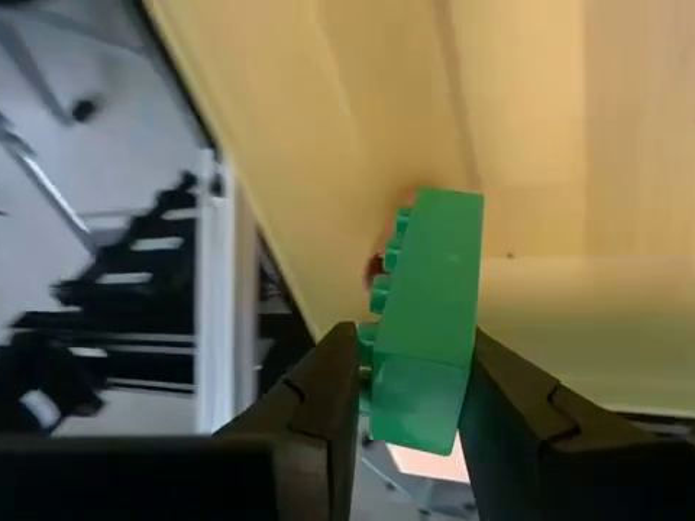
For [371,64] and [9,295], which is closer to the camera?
[371,64]

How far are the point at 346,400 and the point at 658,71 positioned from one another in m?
0.141

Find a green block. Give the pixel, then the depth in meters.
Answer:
(423, 326), 0.093 meters

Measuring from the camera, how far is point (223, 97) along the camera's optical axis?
192 millimetres

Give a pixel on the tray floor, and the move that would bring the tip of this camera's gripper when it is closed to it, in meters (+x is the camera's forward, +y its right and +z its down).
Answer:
[595, 145], offset (0.053, 0.072, -0.059)

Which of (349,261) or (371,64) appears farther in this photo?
(349,261)

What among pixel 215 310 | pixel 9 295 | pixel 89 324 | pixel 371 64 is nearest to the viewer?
pixel 371 64

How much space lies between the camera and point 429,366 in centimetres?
8.7

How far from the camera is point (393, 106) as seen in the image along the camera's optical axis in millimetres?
176

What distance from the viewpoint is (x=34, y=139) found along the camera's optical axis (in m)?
1.526

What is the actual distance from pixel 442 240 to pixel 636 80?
3.56 inches

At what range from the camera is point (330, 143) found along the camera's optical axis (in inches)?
7.56

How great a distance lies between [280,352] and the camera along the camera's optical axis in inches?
9.20

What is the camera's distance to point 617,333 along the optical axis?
0.183m

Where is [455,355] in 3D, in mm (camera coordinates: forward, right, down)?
(88, 20, 18)

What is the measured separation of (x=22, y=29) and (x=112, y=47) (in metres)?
0.259

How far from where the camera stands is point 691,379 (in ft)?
0.529

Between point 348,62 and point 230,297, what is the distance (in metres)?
0.110

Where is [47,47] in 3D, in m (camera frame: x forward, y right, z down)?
(1.279, -0.799, -0.569)
